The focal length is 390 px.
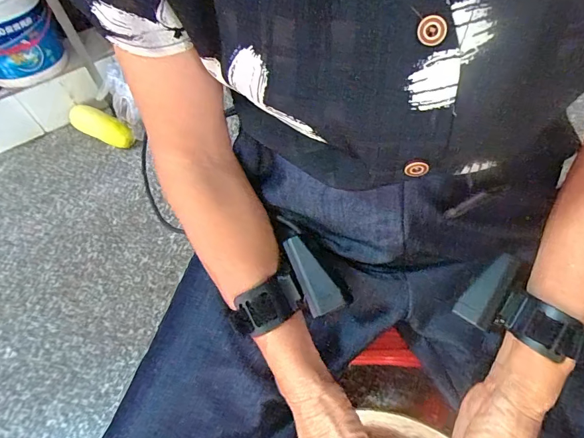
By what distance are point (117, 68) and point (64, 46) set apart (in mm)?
152

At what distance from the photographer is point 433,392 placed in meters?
0.735

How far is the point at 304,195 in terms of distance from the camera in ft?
1.078

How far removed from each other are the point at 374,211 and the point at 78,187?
98.3 centimetres

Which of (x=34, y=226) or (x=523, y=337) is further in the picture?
(x=34, y=226)

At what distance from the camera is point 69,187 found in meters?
1.056

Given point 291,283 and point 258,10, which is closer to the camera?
point 258,10

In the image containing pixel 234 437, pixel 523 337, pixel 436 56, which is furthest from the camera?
pixel 234 437

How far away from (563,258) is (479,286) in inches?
2.61

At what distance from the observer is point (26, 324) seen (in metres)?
0.874

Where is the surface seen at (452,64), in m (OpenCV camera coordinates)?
(0.076, -0.074, 0.179)

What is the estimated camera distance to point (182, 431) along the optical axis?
0.327 metres

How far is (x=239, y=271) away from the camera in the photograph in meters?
0.321

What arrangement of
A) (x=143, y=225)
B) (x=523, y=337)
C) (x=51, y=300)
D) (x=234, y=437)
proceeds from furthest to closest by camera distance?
1. (x=143, y=225)
2. (x=51, y=300)
3. (x=234, y=437)
4. (x=523, y=337)

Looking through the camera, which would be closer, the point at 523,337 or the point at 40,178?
the point at 523,337

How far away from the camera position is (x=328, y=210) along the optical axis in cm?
32.8

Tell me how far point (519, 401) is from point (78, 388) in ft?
2.632

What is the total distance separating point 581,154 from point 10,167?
127.1 cm

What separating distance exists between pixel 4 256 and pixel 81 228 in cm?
17.9

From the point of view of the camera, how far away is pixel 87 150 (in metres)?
1.112

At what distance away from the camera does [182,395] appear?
13.06 inches

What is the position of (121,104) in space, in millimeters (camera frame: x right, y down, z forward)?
(-455, -310, 1039)

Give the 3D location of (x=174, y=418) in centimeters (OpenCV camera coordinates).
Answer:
(-9.4, 15.9, 32.7)
